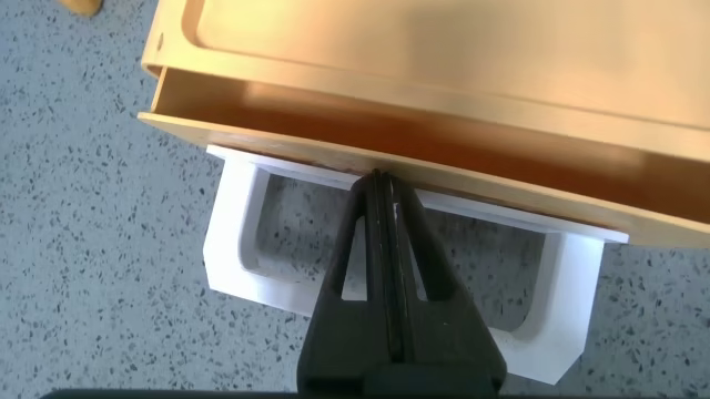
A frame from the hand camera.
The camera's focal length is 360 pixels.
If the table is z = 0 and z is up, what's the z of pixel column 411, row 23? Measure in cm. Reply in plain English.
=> It's 7.3 cm up.
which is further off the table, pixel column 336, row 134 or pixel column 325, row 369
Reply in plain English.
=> It's pixel column 325, row 369.
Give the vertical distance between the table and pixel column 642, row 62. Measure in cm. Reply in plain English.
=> It's 7.2 cm up.
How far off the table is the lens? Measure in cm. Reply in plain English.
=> The camera is at 17.9 cm.
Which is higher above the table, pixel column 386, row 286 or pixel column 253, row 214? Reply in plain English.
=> It's pixel column 386, row 286.
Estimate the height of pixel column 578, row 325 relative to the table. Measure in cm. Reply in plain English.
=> It's 3.9 cm up.
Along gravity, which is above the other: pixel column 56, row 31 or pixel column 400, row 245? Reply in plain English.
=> It's pixel column 400, row 245.
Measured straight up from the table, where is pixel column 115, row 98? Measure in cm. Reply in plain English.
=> It's 0.0 cm up.
